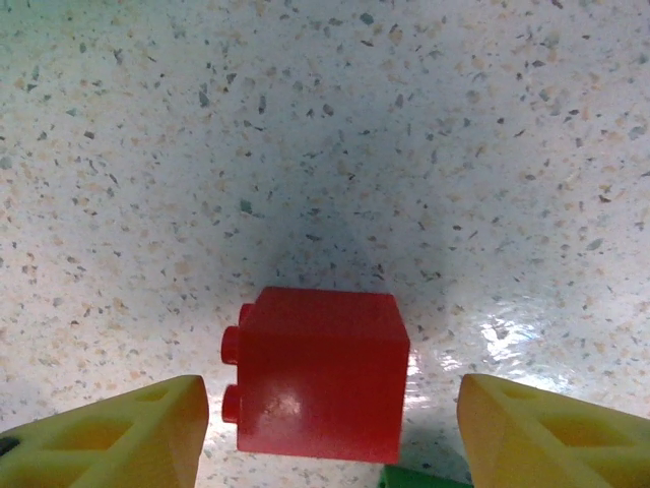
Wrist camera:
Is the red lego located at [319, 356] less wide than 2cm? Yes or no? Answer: no
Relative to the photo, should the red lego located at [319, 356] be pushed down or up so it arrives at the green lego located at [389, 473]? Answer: down
